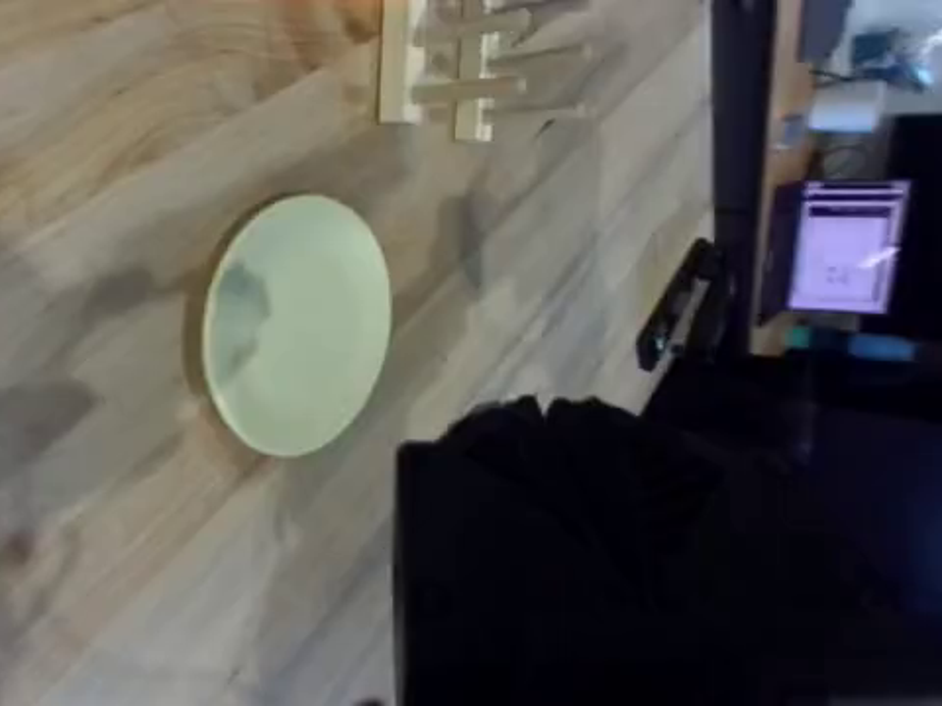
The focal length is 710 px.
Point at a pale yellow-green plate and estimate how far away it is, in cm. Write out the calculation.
Location: (295, 334)
Edge pixels: (296, 197), (296, 455)
Apparent size = 455 - 197 = 258 px
Physical size ≈ 11.4 cm
Depth = focal length · physical size / apparent size = 710 · 11.4 / 258 = 31.4 cm
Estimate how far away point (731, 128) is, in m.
1.47
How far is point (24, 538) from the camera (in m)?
0.24
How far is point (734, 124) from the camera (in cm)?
148.2
